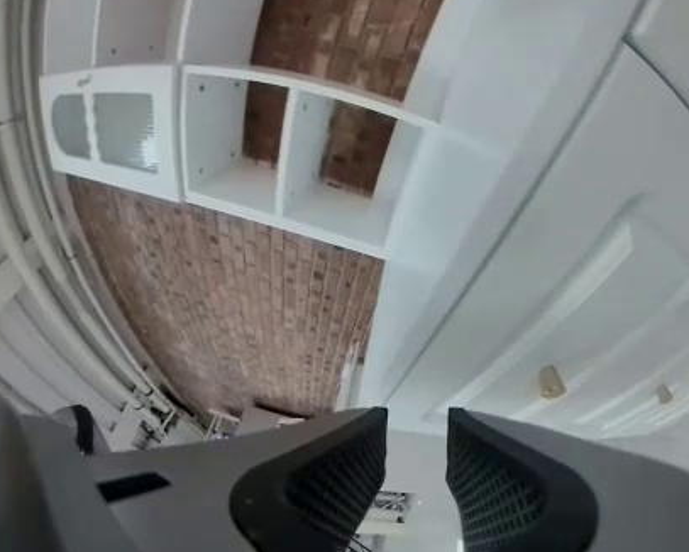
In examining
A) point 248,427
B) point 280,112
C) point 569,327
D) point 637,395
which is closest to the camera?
point 569,327

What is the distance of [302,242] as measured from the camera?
971 millimetres

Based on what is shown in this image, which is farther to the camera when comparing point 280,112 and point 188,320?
point 188,320

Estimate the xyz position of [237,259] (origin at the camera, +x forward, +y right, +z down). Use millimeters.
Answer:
(1107, -455, -69)

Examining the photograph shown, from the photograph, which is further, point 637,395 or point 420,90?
point 420,90

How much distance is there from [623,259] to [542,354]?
91 mm

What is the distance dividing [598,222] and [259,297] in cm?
126.6

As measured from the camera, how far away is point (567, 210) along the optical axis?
0.246 ft

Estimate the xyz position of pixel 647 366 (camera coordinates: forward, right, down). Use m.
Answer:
(0.124, 0.281, 0.088)

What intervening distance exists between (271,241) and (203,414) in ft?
10.493

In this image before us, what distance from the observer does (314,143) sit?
0.574 metres

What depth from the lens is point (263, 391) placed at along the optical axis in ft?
6.518

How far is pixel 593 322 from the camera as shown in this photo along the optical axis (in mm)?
112

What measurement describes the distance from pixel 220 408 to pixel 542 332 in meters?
3.266

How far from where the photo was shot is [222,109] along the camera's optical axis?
557 mm

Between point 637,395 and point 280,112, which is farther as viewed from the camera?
point 280,112

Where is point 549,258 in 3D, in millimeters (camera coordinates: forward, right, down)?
(90, 91, -9)

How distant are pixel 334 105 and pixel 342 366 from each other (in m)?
1.286

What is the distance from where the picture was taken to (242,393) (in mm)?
2133

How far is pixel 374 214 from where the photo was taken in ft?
2.118

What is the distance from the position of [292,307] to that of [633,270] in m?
1.216

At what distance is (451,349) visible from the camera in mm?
148

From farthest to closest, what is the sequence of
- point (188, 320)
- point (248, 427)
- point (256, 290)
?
point (248, 427)
point (188, 320)
point (256, 290)
